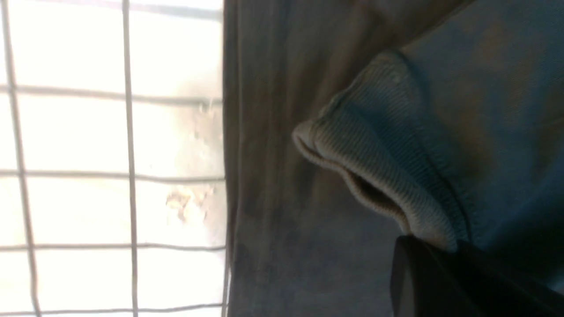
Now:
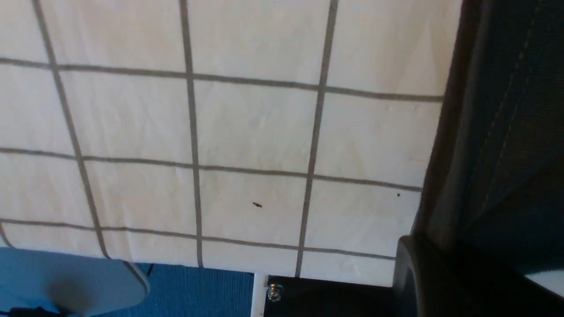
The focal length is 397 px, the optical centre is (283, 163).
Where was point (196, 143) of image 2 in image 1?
out of view
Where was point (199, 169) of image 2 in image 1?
out of view
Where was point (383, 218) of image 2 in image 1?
out of view
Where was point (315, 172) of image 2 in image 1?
out of view
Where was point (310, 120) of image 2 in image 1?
out of view
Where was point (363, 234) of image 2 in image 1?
out of view
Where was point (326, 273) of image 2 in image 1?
out of view
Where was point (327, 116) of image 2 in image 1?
out of view
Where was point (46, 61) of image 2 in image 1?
out of view
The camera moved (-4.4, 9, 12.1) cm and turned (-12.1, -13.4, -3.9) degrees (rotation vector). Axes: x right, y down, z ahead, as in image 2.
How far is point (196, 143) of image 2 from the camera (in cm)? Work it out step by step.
Match in image 1: out of view, so can't triangulate
Depth ≈ 16.7 cm
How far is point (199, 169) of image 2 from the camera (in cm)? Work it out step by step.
Match in image 1: out of view, so can't triangulate
Depth ≈ 17.4 cm
